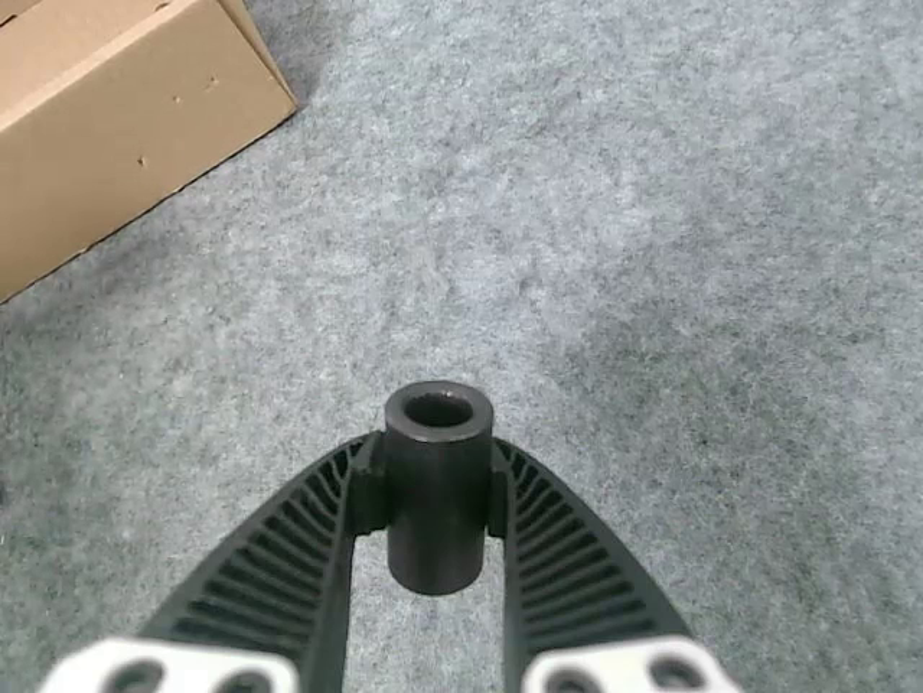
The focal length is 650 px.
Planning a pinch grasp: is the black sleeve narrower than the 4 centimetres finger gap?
Yes.
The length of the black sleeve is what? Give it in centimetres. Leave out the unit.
4.2
